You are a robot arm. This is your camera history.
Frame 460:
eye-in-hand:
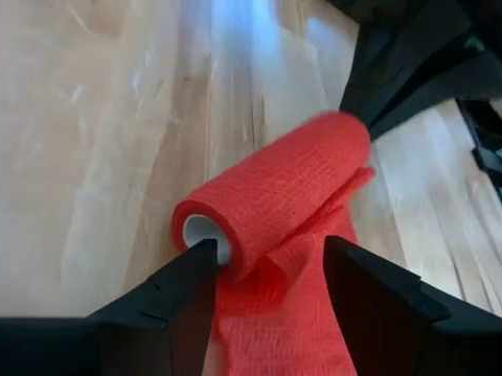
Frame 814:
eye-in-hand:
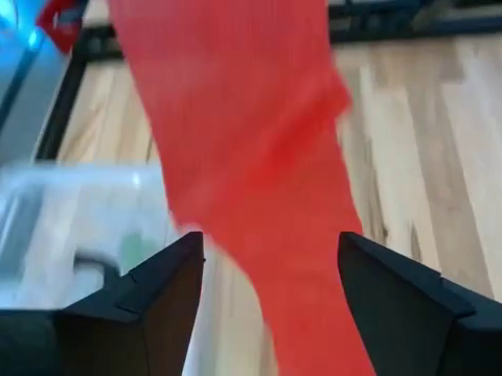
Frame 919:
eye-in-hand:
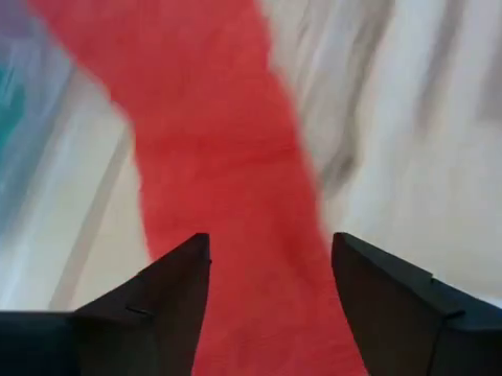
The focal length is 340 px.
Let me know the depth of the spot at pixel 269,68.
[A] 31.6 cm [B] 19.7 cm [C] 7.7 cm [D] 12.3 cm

[B] 19.7 cm

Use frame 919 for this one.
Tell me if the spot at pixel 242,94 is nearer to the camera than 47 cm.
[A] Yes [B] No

[A] Yes

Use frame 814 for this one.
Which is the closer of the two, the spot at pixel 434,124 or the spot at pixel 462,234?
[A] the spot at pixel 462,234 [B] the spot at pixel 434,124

[A] the spot at pixel 462,234

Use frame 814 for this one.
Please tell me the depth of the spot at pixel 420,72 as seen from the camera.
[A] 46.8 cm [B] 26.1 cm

[A] 46.8 cm

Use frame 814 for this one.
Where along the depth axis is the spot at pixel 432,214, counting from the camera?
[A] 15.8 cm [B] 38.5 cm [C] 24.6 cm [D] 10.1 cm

[B] 38.5 cm

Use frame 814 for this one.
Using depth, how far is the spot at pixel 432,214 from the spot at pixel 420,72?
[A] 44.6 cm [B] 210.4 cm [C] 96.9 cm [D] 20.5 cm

[D] 20.5 cm

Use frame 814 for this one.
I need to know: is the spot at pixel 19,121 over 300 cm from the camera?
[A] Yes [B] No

[B] No

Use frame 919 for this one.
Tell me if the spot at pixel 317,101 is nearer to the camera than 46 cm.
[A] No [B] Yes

[B] Yes

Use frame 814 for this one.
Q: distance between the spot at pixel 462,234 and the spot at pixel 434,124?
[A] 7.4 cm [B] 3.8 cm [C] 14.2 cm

[C] 14.2 cm

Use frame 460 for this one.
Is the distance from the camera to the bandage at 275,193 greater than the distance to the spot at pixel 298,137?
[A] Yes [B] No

[B] No

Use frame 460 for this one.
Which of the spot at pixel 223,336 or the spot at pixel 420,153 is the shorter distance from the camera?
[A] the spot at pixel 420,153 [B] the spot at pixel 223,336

[B] the spot at pixel 223,336

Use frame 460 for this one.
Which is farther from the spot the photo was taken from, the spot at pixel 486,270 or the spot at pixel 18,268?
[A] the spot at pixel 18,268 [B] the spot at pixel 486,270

[B] the spot at pixel 486,270

